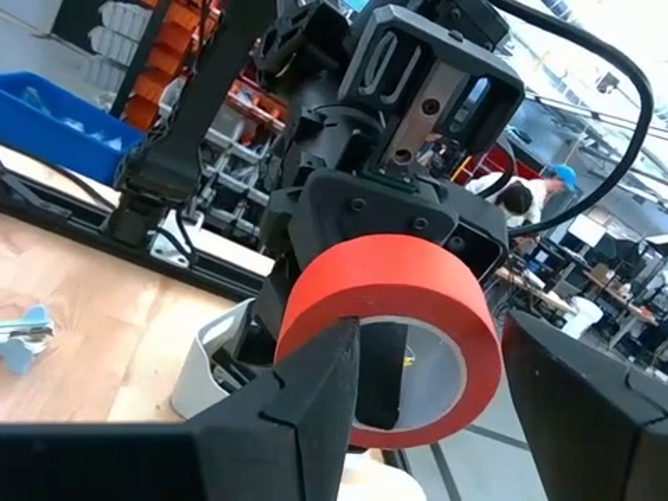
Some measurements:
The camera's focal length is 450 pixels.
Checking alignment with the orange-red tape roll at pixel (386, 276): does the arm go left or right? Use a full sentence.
To line up with the orange-red tape roll at pixel (386, 276), the gripper must shift left.

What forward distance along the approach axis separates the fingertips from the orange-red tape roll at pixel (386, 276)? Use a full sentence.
For the fingertips to be even with the orange-red tape roll at pixel (386, 276), the arm must advance 0.5 centimeters.

